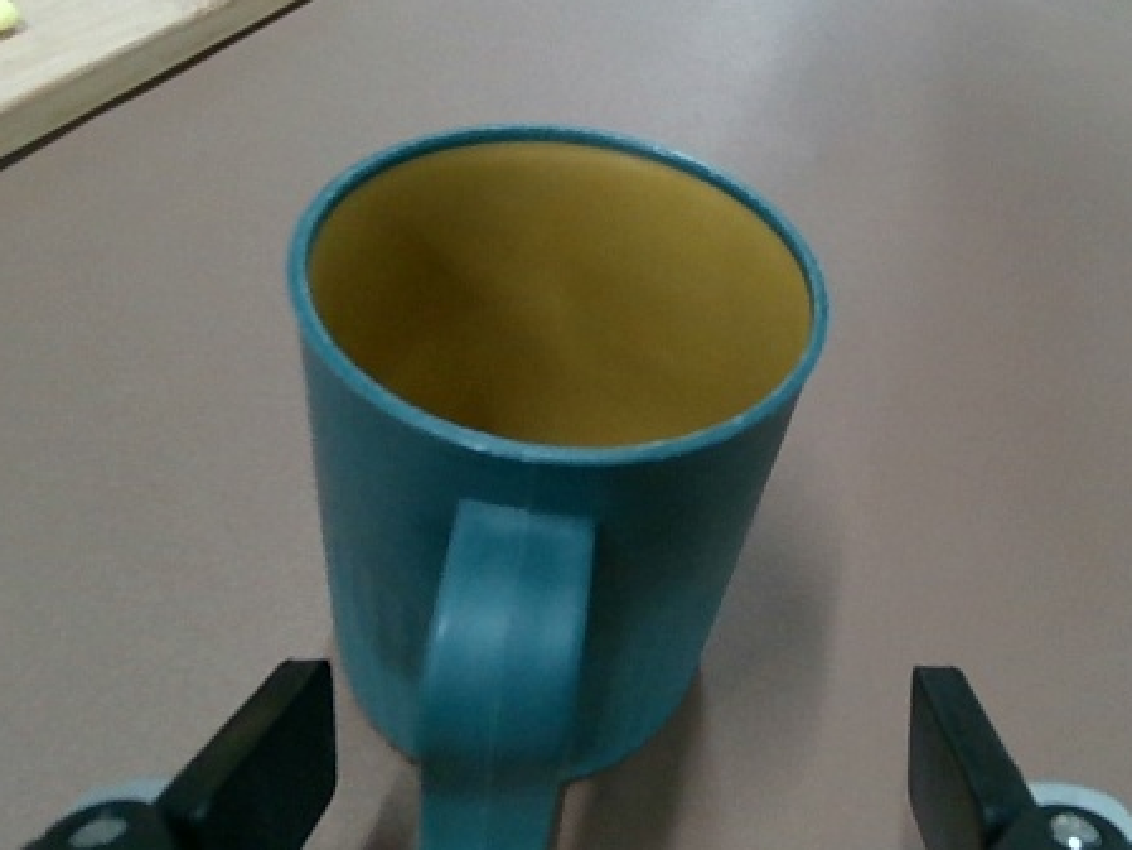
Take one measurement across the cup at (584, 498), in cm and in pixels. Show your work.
Real size ≈ 11.5 cm
Opposite edges: (536, 128), (618, 758)
Size in pixels = √((618 - 536)² + (758 - 128)²) = 635 px
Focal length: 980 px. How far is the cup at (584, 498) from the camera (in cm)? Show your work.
Depth = focal length · real size / size in pixels = 980 · 11.5 / 635 = 17.7 cm
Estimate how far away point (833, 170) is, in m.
0.39
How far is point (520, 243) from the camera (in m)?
0.18
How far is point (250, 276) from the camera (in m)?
0.27
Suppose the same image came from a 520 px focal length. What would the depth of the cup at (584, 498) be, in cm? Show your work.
Depth = focal length · real size / size in pixels = 520 · 11.5 / 635 = 9.4 cm
